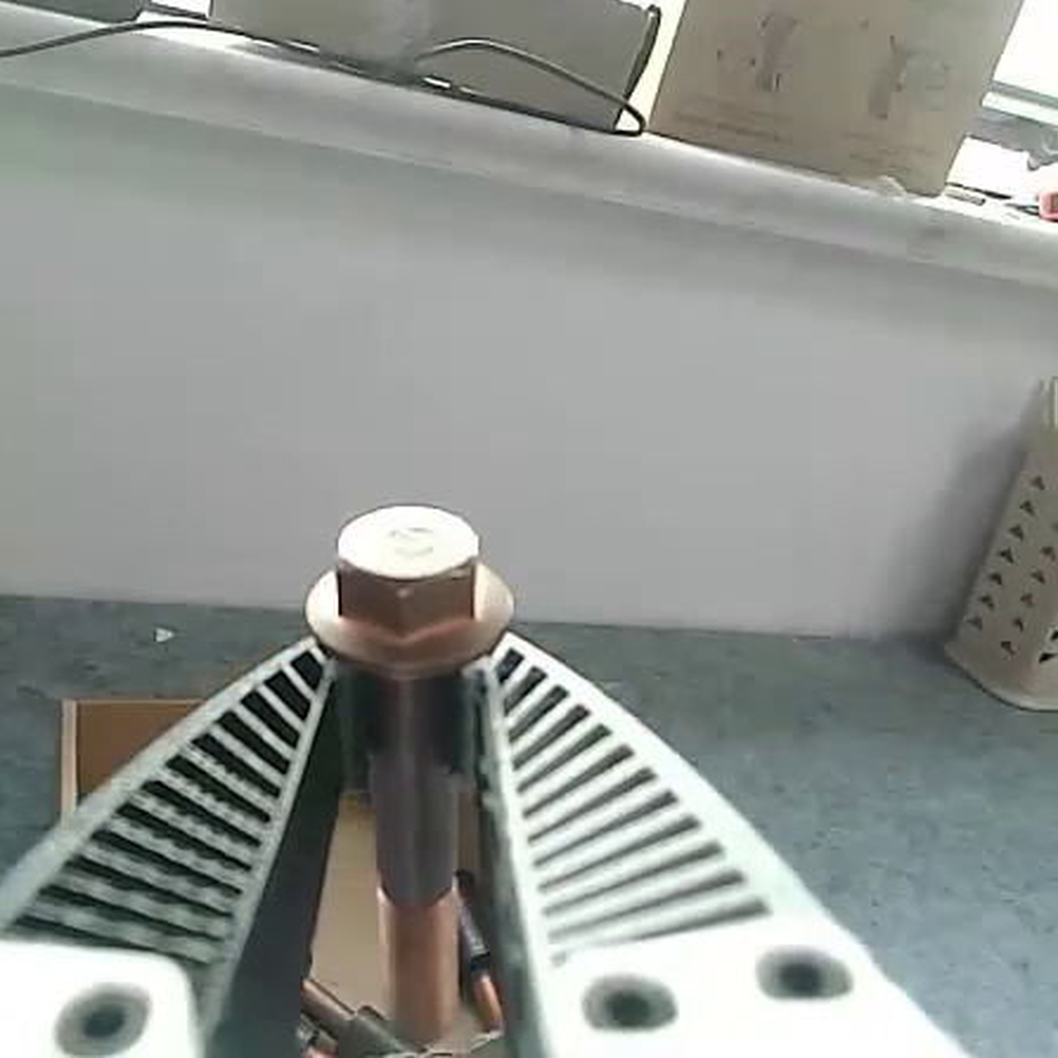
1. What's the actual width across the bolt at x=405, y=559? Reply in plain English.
I'd say 0.016 meters.
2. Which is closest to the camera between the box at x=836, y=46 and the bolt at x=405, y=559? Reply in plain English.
I'd say the bolt.
